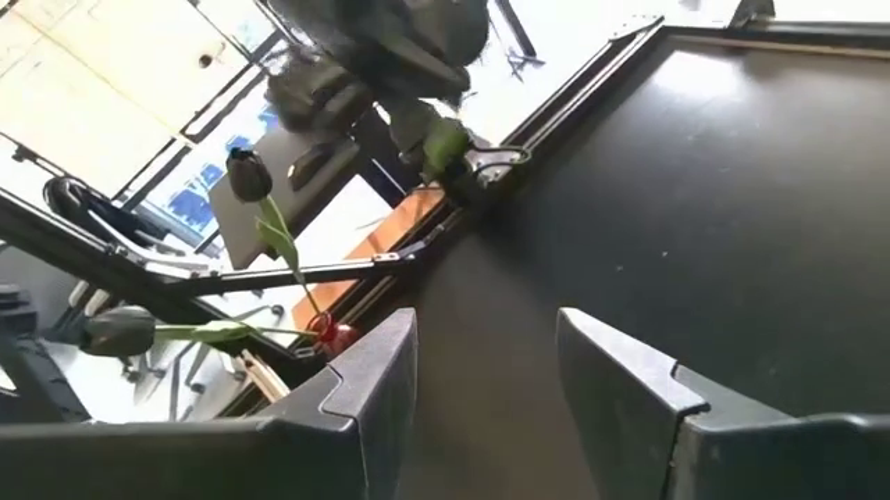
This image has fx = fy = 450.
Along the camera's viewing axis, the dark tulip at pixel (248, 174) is 376 millimetres out.
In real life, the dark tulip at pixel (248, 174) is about 46 millimetres long.
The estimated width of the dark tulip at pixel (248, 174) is 32 millimetres.
